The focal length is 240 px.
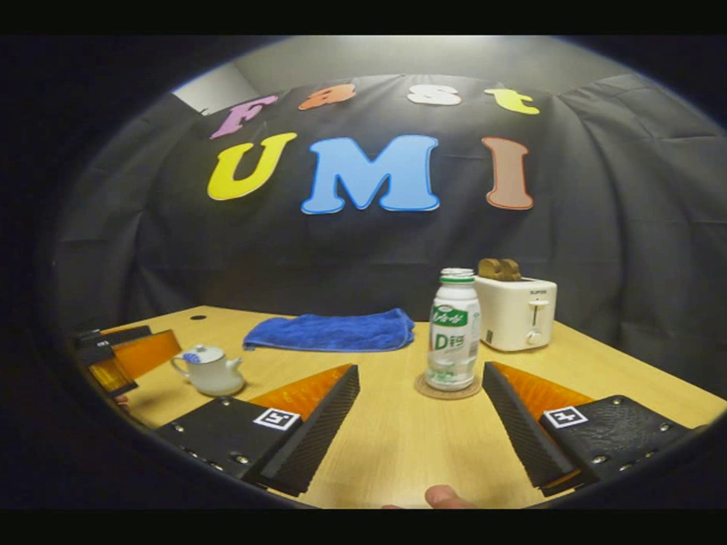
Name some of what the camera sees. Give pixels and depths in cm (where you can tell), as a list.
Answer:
- water bottle (453, 337)
- blue towel (331, 332): 43.5 cm
- coaster (447, 395): 23.7 cm
- white toaster (515, 312): 33.9 cm

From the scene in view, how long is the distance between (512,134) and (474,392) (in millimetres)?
801

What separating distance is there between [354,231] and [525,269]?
0.48 meters

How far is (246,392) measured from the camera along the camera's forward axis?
0.24m

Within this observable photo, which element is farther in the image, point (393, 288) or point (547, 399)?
point (393, 288)

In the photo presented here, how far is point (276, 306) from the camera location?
0.67 m

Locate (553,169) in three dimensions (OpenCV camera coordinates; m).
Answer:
(0.572, -0.406, 0.470)

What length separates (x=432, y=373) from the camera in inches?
10.15

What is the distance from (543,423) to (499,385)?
0.152ft

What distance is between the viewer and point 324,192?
0.59 m

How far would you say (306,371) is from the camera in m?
0.32

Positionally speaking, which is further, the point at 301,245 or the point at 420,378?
the point at 301,245

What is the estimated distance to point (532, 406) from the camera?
65 millimetres

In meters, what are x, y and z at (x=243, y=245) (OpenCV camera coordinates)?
(-0.388, -0.106, 0.662)

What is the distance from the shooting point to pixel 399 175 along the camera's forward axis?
56.2 centimetres

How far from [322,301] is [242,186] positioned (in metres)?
0.52

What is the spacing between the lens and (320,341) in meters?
0.42

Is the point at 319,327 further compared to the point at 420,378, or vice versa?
the point at 319,327
